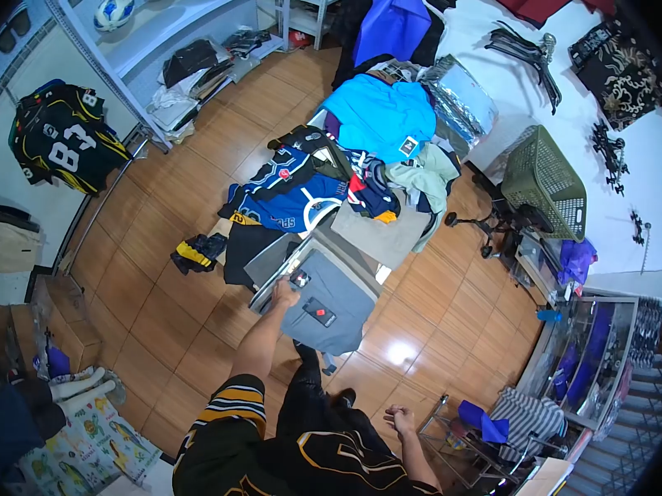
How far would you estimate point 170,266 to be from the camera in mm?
1273

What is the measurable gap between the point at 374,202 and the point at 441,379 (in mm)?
1285

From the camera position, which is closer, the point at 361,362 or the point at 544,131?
the point at 544,131

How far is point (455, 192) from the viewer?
1.660m

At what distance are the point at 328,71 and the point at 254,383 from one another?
1.997 m

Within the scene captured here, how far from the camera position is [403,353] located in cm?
144.8

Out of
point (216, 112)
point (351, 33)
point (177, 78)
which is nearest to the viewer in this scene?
point (351, 33)

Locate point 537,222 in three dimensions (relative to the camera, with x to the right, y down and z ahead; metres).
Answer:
(1.023, -0.131, 0.944)

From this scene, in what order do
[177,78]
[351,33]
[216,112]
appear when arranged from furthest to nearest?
[216,112]
[177,78]
[351,33]

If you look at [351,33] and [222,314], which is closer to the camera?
[351,33]

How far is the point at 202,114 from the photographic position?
4.621 feet

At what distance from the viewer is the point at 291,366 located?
4.208 feet

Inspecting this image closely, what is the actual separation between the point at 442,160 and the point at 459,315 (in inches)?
41.59

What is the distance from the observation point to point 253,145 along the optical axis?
4.714 ft

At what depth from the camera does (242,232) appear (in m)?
0.889

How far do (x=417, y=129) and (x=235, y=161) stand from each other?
1049 millimetres

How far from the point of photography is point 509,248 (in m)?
1.453

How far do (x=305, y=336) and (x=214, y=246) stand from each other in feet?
1.511

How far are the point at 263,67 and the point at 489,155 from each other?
1734 mm

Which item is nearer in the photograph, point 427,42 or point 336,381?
point 427,42

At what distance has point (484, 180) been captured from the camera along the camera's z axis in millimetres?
1459

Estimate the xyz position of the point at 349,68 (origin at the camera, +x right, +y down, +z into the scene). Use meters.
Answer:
(0.106, -0.897, 1.035)

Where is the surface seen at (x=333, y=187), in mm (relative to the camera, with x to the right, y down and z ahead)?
(12, -236, 972)
